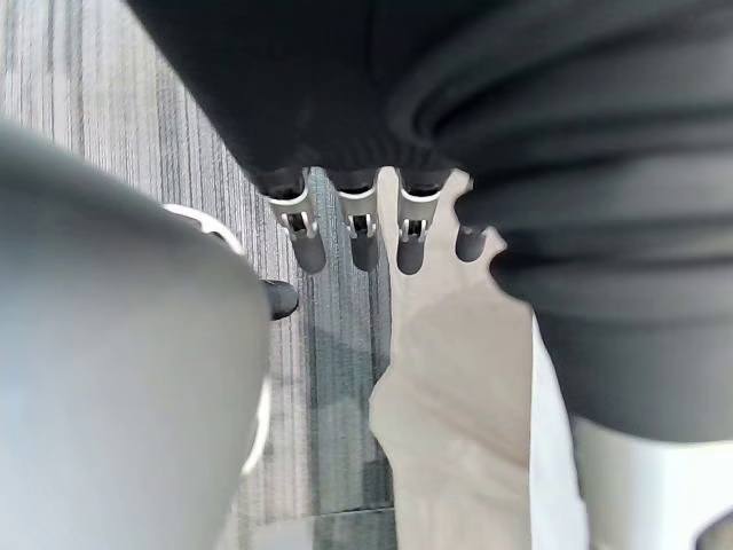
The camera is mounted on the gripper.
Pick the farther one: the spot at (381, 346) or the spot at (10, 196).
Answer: the spot at (381, 346)
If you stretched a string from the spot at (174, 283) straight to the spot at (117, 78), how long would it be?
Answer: roughly 0.742 meters
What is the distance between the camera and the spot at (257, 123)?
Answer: roughly 0.078 meters
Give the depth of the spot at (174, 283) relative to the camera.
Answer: roughly 0.094 meters
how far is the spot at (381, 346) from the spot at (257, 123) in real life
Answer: roughly 0.592 meters
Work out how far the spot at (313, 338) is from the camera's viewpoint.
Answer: roughly 0.646 meters
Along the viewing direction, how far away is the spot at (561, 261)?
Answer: roughly 0.060 meters
